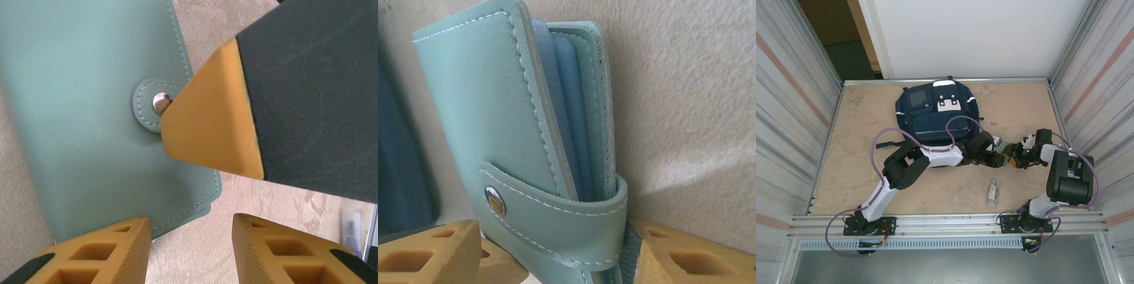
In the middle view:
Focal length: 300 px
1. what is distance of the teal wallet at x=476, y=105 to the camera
roughly 7.8 centimeters
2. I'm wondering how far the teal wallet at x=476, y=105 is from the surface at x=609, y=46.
roughly 3.8 centimeters
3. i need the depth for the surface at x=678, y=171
roughly 7.5 centimeters
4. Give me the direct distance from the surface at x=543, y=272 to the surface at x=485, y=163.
roughly 4.1 centimeters
